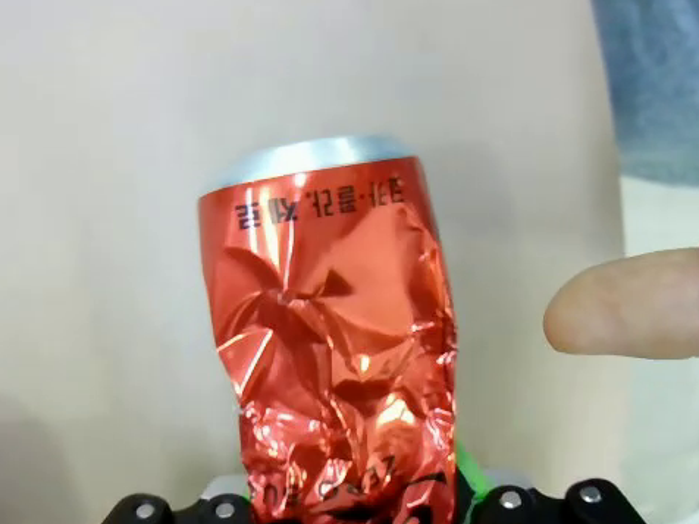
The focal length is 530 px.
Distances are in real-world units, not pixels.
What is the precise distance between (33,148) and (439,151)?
0.117 metres

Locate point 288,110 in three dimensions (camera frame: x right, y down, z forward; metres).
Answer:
(-0.016, -0.042, 0.145)

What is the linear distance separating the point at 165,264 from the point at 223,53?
0.061 meters

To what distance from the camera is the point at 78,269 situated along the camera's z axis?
0.138 m

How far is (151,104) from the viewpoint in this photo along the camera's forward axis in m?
0.139

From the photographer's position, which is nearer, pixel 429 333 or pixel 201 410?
pixel 429 333

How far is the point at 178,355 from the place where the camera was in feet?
0.470

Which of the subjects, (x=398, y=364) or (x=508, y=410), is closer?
(x=398, y=364)

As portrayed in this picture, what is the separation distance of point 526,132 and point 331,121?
2.31 inches

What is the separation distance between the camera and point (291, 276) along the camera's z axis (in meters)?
0.097

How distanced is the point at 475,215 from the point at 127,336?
105mm

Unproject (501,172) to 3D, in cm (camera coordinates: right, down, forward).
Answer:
(4.5, -2.7, 15.3)

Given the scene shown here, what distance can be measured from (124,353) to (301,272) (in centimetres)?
7.4

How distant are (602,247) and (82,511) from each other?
0.184 meters

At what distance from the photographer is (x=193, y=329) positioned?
144 mm

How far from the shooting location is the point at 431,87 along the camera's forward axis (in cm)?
15.0

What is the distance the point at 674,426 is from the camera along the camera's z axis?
1.263 meters

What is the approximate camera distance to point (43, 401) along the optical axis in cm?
13.8

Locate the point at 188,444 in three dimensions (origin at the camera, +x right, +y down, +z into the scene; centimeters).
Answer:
(-4.6, 5.2, 14.5)

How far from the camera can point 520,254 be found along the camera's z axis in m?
0.155

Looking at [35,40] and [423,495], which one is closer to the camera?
[423,495]
